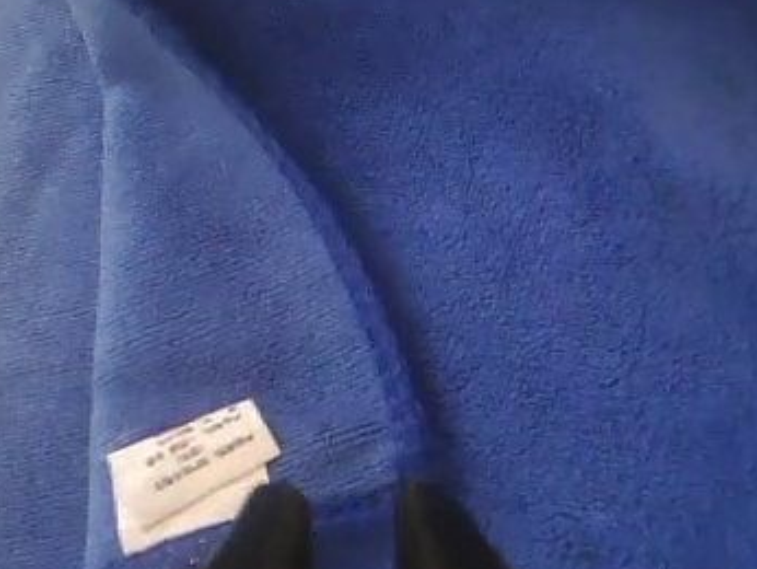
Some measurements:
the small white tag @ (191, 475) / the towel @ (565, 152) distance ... 3.2 inches
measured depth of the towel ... 7.1 inches
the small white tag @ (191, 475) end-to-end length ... 1.1 inches
